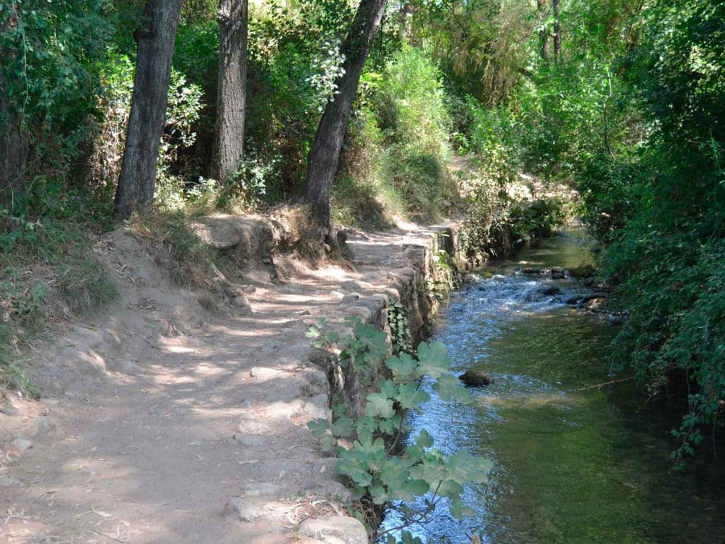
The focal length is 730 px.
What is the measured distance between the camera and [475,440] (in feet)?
24.2

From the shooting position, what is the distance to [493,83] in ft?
89.6

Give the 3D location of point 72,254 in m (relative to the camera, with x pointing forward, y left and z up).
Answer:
(6.69, 2.71, 0.17)

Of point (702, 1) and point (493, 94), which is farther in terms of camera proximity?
point (493, 94)

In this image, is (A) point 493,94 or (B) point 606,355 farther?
(A) point 493,94

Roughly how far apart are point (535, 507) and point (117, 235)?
486 cm

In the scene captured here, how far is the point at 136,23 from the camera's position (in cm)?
1073

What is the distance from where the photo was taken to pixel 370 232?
1450 centimetres

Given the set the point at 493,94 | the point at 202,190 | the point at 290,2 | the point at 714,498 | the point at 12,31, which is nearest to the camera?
the point at 12,31

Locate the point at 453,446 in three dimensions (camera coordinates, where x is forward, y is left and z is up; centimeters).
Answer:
(721, -89, -170)

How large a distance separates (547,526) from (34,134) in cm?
608

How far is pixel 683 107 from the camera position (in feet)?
27.2

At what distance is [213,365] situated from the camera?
6386mm

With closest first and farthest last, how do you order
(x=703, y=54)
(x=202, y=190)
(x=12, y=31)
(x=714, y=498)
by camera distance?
(x=12, y=31) → (x=714, y=498) → (x=703, y=54) → (x=202, y=190)

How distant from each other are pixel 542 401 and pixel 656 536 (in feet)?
9.33

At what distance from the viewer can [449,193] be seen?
18650 mm

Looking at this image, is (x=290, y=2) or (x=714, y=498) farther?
(x=290, y=2)

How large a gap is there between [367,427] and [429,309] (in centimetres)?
819

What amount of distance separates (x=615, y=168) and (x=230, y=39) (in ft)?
21.5

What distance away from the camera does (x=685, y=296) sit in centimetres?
750

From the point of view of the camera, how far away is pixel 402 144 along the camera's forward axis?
1826cm

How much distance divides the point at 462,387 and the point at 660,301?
13.6 feet

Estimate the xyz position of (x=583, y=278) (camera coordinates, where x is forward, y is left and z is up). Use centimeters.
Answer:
(1488, -441, -13)
